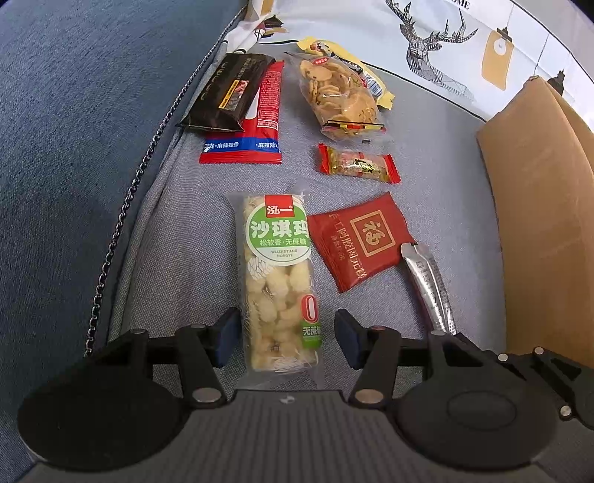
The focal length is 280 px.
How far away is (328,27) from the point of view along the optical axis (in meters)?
0.305

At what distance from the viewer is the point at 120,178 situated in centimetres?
12.9

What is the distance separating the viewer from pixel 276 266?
0.154 metres

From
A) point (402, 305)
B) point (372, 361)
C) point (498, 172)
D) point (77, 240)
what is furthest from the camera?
point (498, 172)

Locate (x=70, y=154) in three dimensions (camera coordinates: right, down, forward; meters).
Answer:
(-0.090, -0.039, 0.082)

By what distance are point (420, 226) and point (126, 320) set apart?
22.6 centimetres

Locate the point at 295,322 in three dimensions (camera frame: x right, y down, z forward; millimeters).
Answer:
(3, 39, 144)

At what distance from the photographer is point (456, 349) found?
0.075m

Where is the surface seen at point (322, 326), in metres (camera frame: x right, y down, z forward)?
(0.021, 0.050, 0.171)

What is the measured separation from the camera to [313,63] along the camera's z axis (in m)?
0.196

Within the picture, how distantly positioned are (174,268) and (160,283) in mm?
13

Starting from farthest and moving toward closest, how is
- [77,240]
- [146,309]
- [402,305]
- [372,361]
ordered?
1. [402,305]
2. [146,309]
3. [77,240]
4. [372,361]

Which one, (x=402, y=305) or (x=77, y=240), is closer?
(x=77, y=240)

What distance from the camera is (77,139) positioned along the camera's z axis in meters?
0.084

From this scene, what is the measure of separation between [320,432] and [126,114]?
0.522 feet

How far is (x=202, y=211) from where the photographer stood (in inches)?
7.30

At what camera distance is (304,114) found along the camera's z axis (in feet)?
0.759

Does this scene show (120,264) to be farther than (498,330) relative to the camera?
No

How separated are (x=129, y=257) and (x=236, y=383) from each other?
0.333ft

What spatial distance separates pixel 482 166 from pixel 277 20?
34.7 centimetres

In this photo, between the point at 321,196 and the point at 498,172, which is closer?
the point at 321,196

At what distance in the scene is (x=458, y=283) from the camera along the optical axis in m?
0.200

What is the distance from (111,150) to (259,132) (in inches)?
4.87
